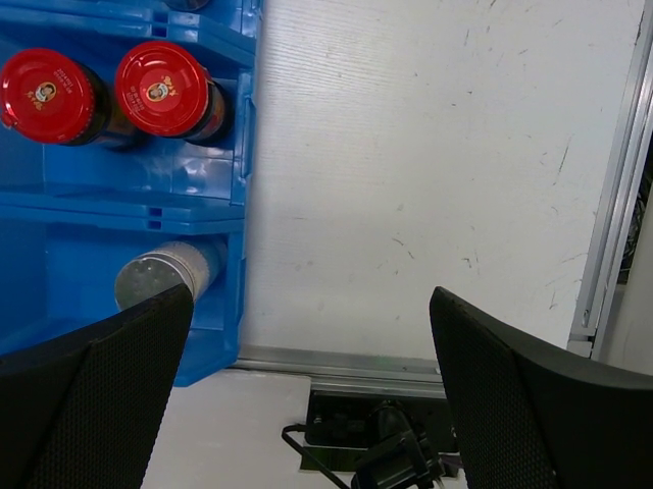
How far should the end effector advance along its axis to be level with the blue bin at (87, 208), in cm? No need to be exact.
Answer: 15 cm or so.
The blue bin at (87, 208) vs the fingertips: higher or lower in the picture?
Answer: The blue bin at (87, 208) is higher in the picture.
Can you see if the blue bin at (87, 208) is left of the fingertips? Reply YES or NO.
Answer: YES
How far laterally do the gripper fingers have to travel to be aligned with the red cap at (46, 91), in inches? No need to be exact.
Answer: Best guess: 8 in to the left.
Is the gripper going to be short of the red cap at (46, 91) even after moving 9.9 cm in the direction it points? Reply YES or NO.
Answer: YES
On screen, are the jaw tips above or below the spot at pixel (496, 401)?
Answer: In the image, the jaw tips are above the spot at pixel (496, 401).
